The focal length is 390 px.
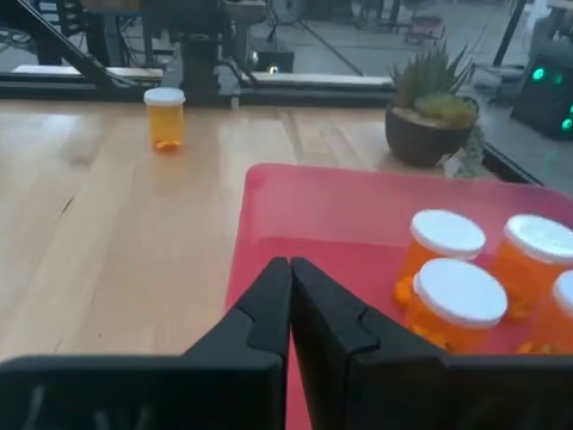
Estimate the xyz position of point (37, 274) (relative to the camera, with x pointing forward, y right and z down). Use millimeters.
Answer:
(271, -186, 44)

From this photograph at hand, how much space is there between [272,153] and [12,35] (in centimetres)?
41.0

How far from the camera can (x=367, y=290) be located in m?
0.298

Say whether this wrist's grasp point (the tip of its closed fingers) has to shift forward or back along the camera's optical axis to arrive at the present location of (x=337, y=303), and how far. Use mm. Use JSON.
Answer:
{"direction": "back", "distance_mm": 34}

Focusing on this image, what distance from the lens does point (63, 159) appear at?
0.406m

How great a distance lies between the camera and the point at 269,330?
0.212 feet

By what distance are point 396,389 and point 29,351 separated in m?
0.250

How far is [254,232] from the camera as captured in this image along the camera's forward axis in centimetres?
32.8

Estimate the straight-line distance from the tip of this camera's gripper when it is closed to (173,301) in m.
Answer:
0.184

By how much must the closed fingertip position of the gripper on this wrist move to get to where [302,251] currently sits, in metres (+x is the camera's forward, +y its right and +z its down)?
(0.218, 0.012, 0.013)

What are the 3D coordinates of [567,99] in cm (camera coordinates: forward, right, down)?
(308.7, 213.3, -87.9)

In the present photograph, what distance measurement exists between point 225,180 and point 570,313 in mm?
304

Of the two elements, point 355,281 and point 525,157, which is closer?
point 355,281

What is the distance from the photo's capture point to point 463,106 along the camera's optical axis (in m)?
0.454

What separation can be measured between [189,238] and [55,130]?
0.276m

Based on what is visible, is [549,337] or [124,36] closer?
[549,337]

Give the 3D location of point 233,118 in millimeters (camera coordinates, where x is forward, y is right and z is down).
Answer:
(545, -77, -138)

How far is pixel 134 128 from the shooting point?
0.489 metres

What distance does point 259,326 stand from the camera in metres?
0.066

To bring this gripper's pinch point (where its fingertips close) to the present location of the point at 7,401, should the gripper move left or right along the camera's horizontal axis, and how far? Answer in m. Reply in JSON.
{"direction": "left", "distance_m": 0.026}

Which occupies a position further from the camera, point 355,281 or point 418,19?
point 418,19

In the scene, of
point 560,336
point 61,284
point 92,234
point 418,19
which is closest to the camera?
point 560,336

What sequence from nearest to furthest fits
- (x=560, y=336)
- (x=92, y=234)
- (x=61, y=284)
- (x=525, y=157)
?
(x=560, y=336) → (x=61, y=284) → (x=92, y=234) → (x=525, y=157)

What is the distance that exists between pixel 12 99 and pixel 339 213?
0.507m

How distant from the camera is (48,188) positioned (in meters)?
0.360

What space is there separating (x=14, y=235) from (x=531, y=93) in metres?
3.880

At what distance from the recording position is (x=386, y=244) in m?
0.346
